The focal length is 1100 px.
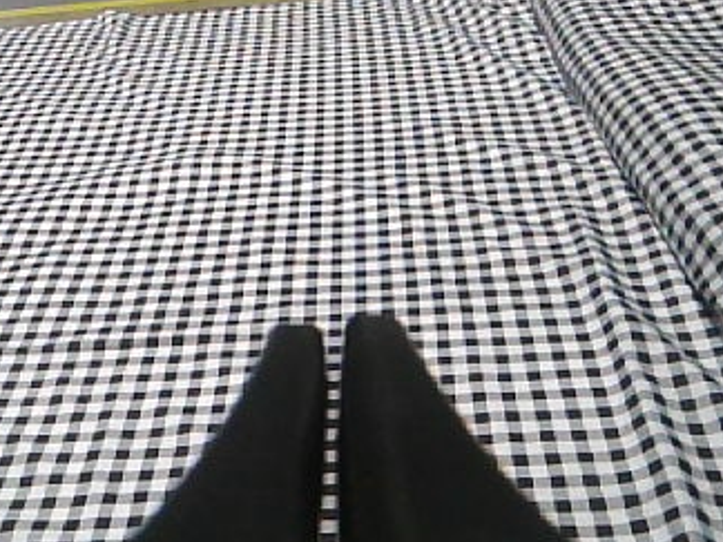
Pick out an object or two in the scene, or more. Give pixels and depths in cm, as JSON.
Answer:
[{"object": "gingham bed", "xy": [92, 168], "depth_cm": 114.3}]

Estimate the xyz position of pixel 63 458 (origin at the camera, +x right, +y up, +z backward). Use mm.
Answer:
(-204, -127, -780)

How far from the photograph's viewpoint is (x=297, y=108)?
1219mm

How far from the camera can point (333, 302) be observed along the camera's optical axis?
0.907 metres

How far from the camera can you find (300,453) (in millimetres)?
91

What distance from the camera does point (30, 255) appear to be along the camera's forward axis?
3.310 feet

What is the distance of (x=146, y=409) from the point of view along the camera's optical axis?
32.12 inches

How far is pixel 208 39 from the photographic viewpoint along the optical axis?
1.433 metres

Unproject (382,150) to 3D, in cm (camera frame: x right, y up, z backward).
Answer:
(2.2, 12.1, -111.5)

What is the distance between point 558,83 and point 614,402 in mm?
514

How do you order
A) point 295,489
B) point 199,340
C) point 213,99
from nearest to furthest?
point 295,489, point 199,340, point 213,99

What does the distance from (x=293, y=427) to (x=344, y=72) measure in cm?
122.0

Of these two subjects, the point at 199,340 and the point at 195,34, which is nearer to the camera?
the point at 199,340

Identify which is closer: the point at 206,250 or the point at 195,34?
the point at 206,250

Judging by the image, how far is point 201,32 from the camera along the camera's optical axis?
1452mm

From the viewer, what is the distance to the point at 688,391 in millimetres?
775

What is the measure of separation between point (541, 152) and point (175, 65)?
51.8 centimetres

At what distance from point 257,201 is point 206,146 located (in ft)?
0.484
